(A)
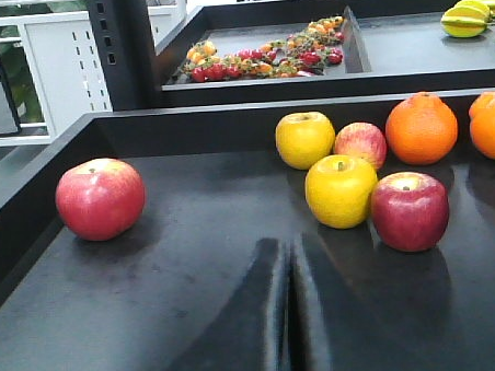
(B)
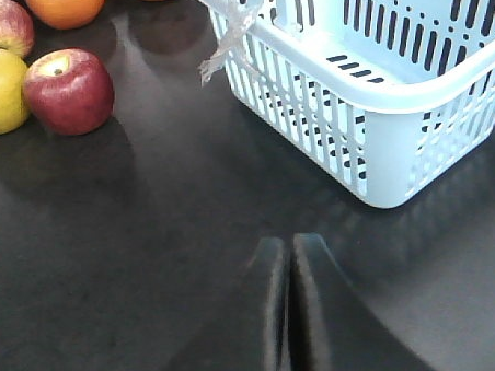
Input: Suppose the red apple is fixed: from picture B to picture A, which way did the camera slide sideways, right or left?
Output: left
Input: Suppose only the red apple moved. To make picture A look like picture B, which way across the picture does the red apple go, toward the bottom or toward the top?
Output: toward the top
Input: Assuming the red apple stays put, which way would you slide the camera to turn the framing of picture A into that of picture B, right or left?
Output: right
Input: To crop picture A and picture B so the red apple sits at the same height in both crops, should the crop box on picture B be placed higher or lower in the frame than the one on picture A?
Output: higher
